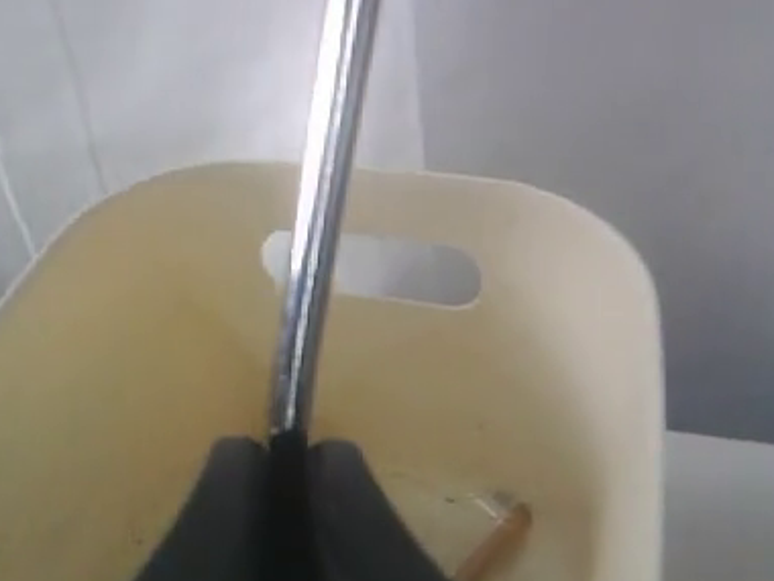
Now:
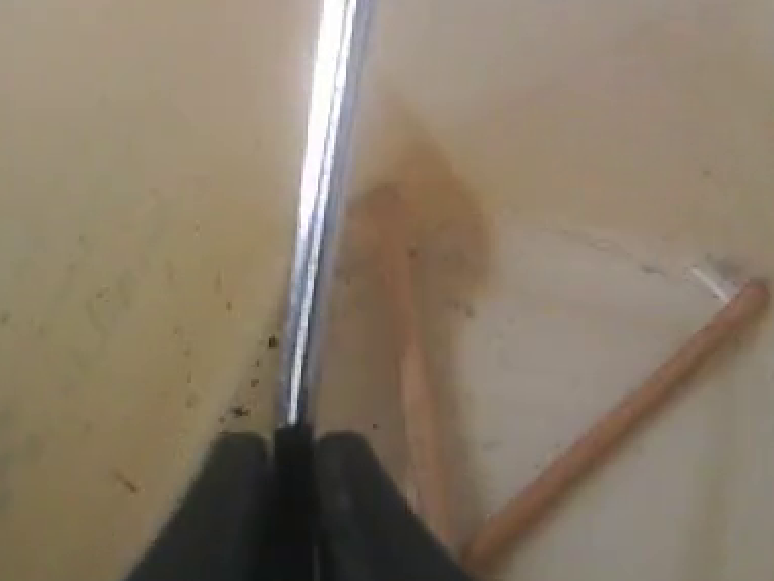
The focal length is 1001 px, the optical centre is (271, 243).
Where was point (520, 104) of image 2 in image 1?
[352, 381]
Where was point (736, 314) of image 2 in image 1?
[509, 530]
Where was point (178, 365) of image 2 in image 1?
out of view
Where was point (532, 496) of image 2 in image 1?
out of view
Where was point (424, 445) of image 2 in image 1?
out of view
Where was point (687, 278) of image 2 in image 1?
[476, 504]
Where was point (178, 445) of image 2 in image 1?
out of view
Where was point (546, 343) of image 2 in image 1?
hidden
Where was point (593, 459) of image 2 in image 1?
out of view
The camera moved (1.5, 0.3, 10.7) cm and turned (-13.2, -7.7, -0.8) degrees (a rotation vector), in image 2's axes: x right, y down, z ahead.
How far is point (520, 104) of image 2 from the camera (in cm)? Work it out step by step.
In image 1: (352, 381)
Lens distortion: small
Corrected for the turn = (352, 381) rotated by (13.2, 7.7, 0.8) degrees = (489, 151)
Disparity in y = 151 − 104 = 47 px
Pixels from centre = 151 − 243 = -92 px
Depth = (focal length × move down − pixels from centre × move ahead) / disparity = (1001 × 0.3 − (-92) × 10.7) / 47 = (300.3 − (-984.4)) / 47 = 1284.7 / 47 = 27.3 cm
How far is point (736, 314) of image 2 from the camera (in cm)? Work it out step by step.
In image 1: (509, 530)
Lens distortion: small
Corrected for the turn = (509, 530) rotated by (13.2, 7.7, 0.8) degrees = (642, 302)
Disparity in x = 642 − 736 = -94 px
Pixels from centre = 642 − 271 = 371 px
Depth = (focal length × move right − pixels from centre × move ahead) / disparity = (1001 × 1.5 − 371 × 10.7) / (-94) = (1501.5 − 3969.7) / (-94) = -2468.2 / (-94) = 26.3 cm
